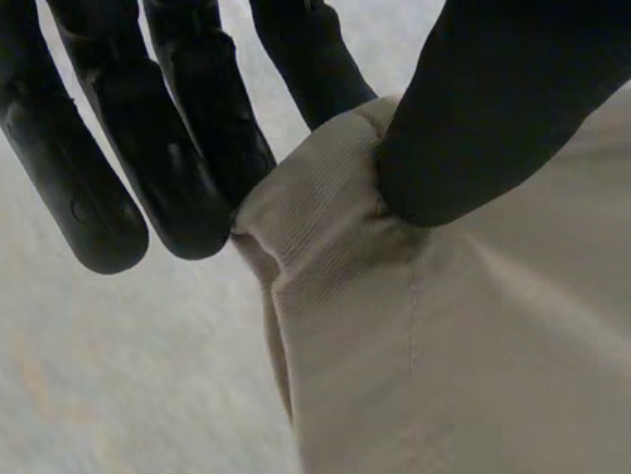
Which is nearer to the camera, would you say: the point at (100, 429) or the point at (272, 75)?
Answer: The point at (100, 429).
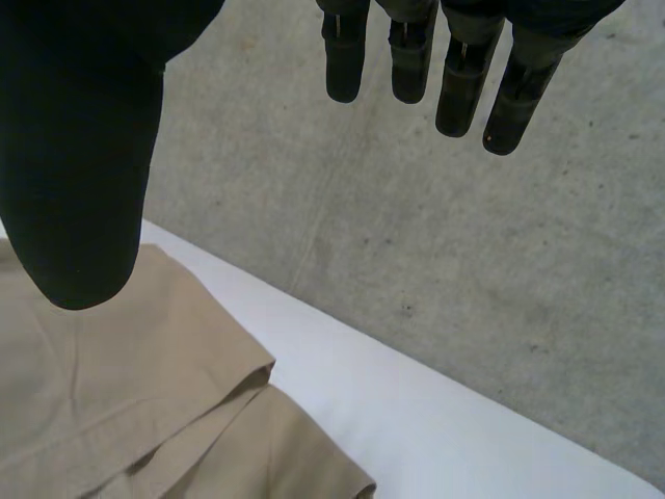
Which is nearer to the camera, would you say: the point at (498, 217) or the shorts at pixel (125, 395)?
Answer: The shorts at pixel (125, 395).
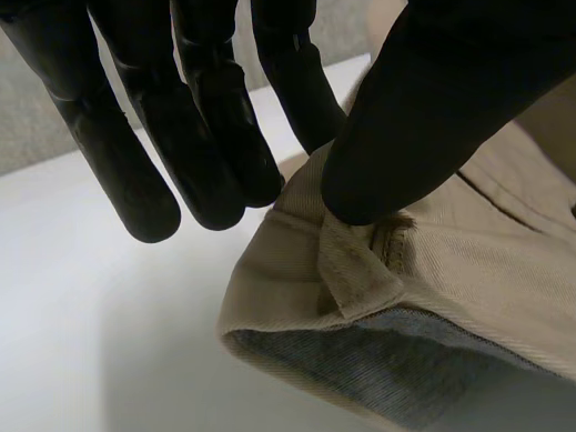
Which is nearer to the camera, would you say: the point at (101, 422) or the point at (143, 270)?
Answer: The point at (101, 422).
